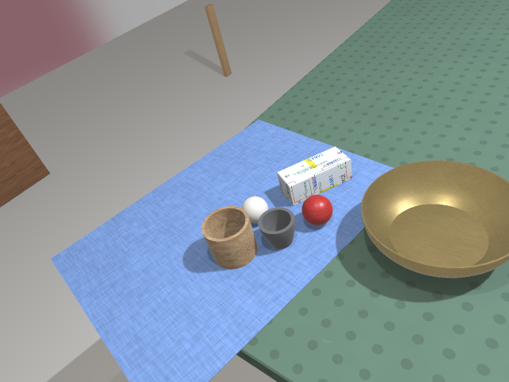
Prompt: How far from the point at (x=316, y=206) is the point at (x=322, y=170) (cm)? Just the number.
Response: 7.7

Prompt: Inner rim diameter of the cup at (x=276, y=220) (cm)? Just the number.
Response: 4.0

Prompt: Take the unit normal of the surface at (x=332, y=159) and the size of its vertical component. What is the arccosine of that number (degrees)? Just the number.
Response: 0

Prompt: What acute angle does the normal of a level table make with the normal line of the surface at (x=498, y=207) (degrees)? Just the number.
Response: 51

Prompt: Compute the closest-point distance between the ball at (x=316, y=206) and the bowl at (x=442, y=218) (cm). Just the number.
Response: 4.6

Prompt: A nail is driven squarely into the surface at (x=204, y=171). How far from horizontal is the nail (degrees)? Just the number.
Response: 90

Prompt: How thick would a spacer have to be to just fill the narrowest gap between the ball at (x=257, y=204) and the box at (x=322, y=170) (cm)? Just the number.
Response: 3.8

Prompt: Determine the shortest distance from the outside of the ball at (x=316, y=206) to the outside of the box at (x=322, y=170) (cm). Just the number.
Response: 2.8

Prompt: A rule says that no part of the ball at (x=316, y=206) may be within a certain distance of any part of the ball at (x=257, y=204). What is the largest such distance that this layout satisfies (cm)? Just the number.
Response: 5.1

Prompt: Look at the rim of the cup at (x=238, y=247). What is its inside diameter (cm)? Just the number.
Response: 5.6

